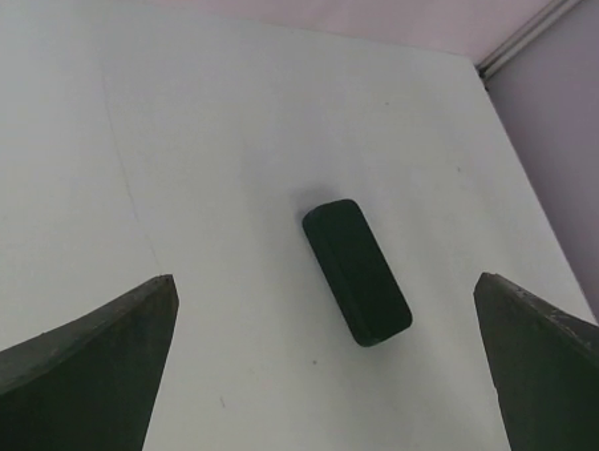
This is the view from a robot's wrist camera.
Which is the closer of the two, point (437, 278) or point (559, 358)?
Answer: point (559, 358)
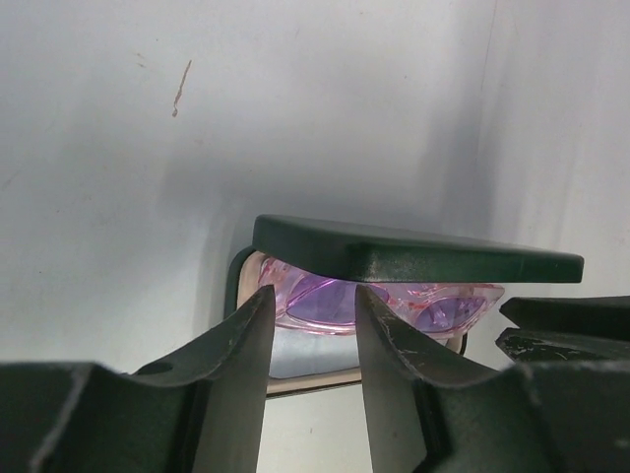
Which is the closer of the two, point (377, 254) or point (527, 199)?
Answer: point (377, 254)
